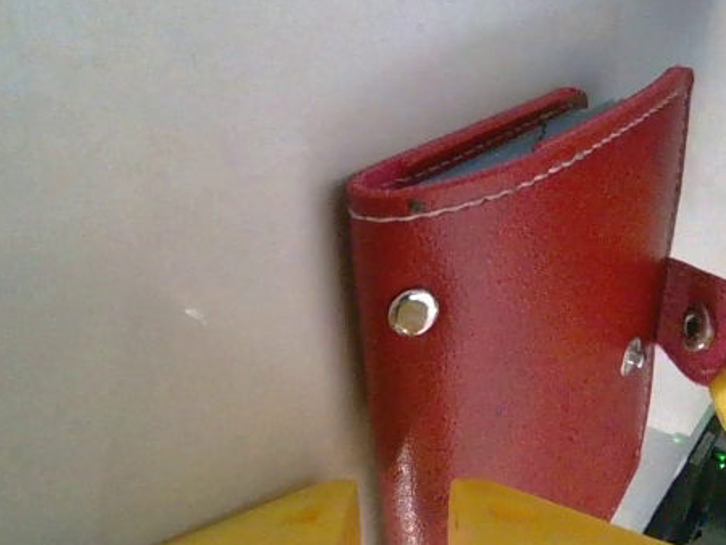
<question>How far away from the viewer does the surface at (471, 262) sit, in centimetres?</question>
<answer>8 cm.</answer>
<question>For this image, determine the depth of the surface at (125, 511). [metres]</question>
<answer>0.07 m.</answer>
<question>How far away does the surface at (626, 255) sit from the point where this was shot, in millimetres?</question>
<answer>110 mm.</answer>
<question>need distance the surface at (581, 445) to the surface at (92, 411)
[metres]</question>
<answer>0.09 m.</answer>
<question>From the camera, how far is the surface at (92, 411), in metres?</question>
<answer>0.06 m.</answer>
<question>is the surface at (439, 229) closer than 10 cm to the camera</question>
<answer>Yes.</answer>
